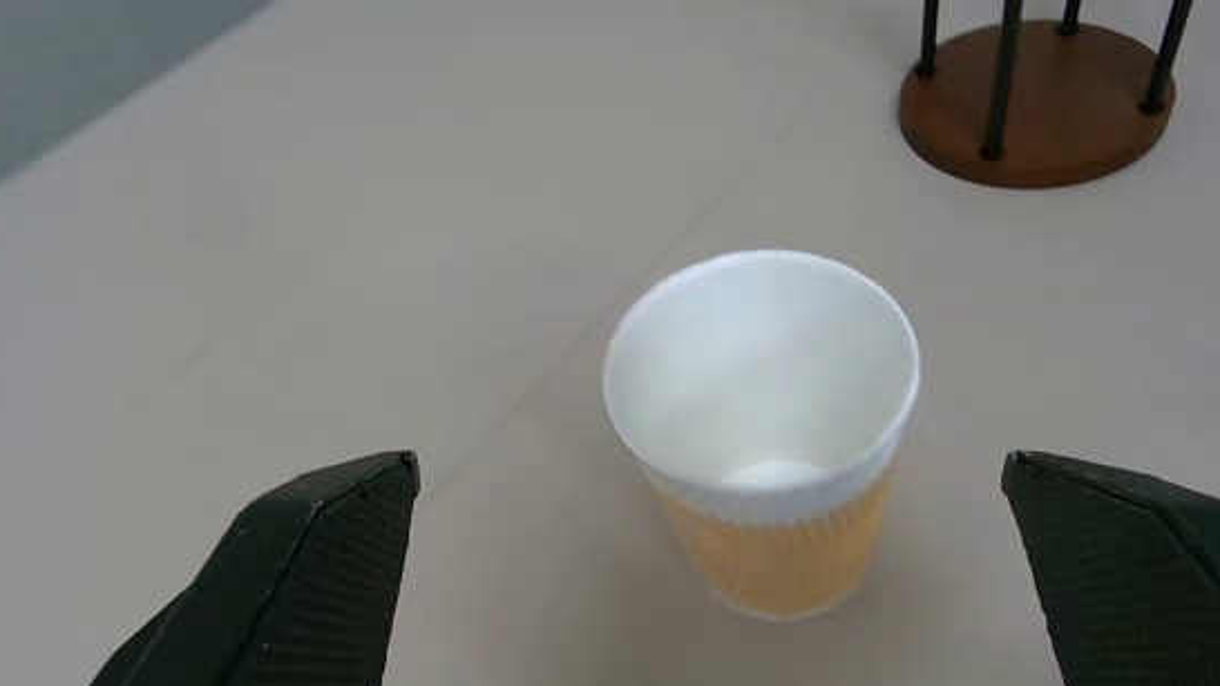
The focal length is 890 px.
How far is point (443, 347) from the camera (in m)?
0.353
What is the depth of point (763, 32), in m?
0.437
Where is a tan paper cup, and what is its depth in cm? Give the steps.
Pixel: (760, 372)
Opposite edges: (706, 576), (795, 253)
Size in pixels = sqrt((795 - 706)^2 + (576 - 253)^2) = 335 px
Real size: about 9.0 cm
Distance = focal length * real size / size in pixels = 890 * 9.0 / 335 = 23.9 cm
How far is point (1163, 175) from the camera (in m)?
0.329
